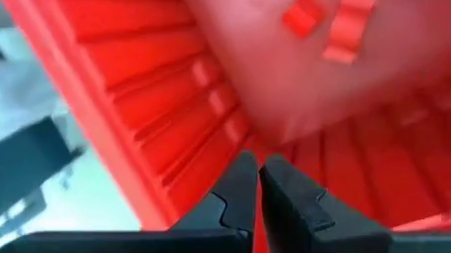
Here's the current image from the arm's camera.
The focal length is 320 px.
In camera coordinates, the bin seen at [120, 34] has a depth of 19.4cm.
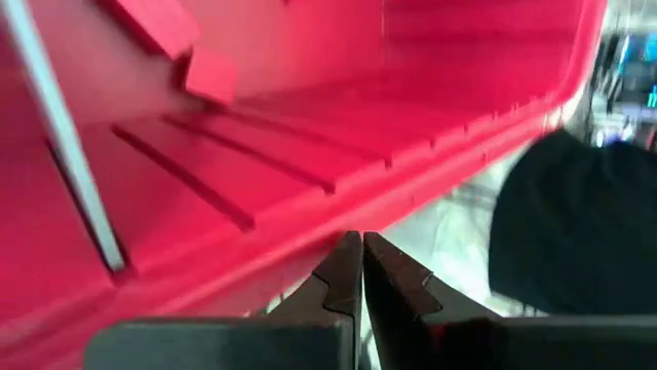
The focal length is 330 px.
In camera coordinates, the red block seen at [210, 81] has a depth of 18.5cm.
